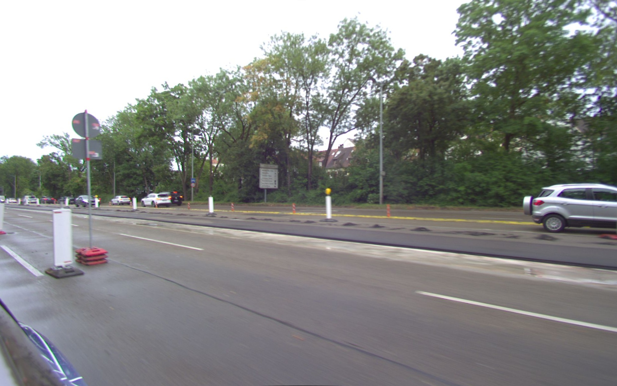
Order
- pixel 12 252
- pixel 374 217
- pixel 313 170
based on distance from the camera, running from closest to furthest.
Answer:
pixel 12 252, pixel 374 217, pixel 313 170

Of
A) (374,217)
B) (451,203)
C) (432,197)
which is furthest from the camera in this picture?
(432,197)

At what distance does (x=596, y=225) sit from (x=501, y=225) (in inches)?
133

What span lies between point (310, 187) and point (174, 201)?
63.5ft

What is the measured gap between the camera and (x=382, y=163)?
85.3ft

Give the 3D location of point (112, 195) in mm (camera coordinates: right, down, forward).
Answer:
(-39579, 785, 66535)

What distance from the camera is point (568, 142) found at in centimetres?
2158

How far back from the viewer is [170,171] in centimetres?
5207

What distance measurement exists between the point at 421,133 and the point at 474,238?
15.4m

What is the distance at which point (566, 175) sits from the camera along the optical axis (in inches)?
762

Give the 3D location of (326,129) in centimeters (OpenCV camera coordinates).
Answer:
(235, -647, 3404)

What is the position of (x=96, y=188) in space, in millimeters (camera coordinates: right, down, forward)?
(-44547, -620, 69004)

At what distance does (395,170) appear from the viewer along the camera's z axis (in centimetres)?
2608

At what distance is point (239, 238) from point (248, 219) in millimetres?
7969

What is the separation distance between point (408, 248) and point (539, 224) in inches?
227

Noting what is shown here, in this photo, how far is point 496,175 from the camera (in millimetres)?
21243

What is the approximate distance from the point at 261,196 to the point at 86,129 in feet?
96.7

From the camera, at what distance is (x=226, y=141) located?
126 ft

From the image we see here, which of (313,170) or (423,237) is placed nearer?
(423,237)

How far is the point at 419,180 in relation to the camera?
83.8 ft

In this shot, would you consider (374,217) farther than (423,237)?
Yes

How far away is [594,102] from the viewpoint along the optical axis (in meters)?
25.6

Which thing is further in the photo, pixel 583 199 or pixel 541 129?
pixel 541 129
